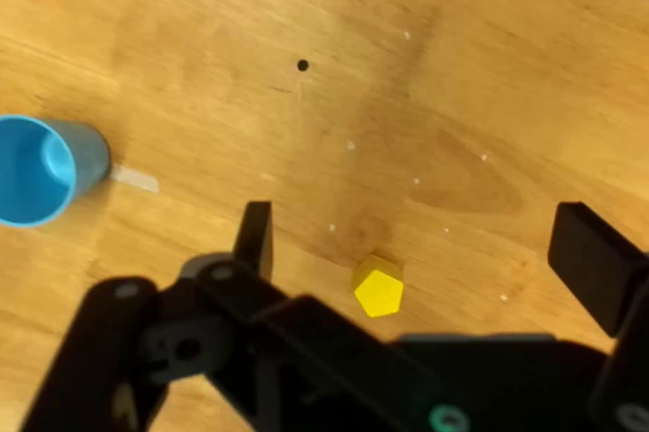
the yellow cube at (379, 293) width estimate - 0.039 m
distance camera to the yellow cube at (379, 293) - 0.412 m
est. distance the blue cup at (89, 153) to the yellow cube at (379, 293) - 0.247 m
